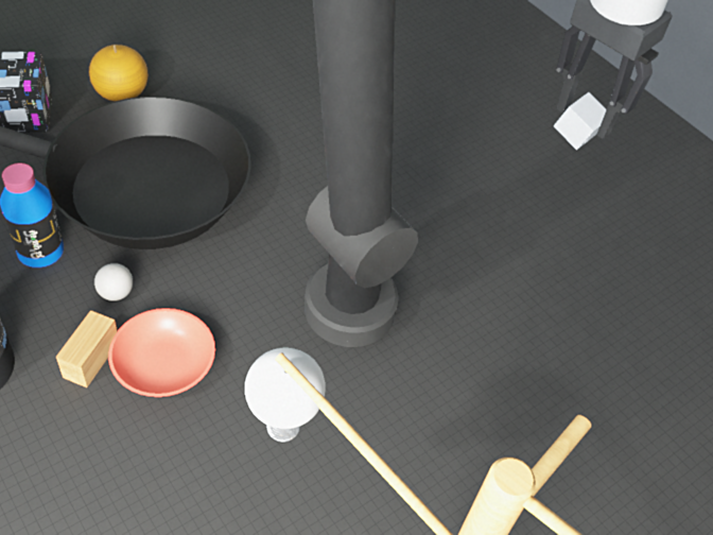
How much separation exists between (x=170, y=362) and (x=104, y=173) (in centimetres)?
29.0

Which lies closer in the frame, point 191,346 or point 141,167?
point 191,346

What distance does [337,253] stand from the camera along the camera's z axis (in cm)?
81.3

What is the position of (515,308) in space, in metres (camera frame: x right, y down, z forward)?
(0.180, 0.046, 0.966)

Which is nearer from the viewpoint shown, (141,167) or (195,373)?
(195,373)

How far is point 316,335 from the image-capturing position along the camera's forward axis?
91.7 centimetres

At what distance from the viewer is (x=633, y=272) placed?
1017 millimetres

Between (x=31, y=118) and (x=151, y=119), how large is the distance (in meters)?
0.147

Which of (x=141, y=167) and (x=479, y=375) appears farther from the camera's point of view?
(x=141, y=167)

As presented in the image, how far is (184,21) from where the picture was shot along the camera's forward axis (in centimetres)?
124.5

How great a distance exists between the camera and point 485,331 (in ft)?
3.089

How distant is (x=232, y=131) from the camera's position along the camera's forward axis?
3.433 ft

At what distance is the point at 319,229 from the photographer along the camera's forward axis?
826mm

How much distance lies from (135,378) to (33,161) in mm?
352

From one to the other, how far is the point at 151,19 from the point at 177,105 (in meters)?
0.245

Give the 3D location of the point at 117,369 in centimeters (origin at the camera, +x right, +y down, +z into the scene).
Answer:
(-24.0, 10.3, 84.4)

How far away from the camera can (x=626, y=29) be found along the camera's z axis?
0.833 metres

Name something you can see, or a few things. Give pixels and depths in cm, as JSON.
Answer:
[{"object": "bowl", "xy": [161, 352], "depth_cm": 88.0}, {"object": "block", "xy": [87, 348], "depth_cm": 83.4}, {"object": "pan", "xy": [131, 167], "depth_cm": 104.4}]
